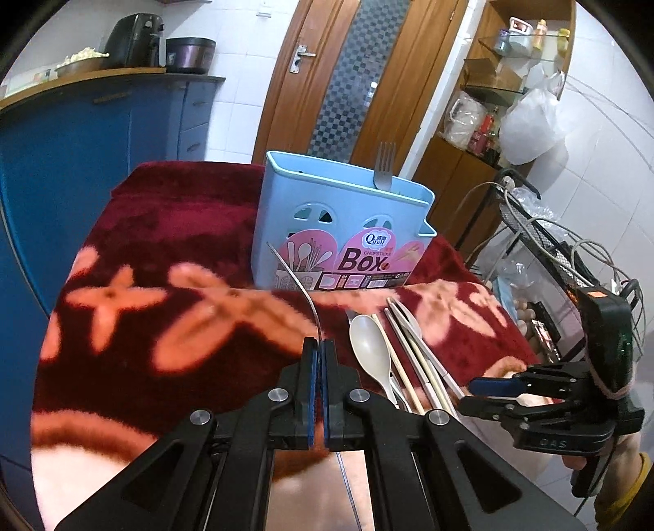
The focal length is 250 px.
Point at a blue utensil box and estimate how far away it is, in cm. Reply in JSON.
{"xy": [339, 229], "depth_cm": 20.5}
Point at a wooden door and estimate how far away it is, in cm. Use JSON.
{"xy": [348, 74], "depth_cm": 100.6}
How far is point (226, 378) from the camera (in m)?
0.152
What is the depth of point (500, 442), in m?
0.157
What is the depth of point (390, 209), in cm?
20.6
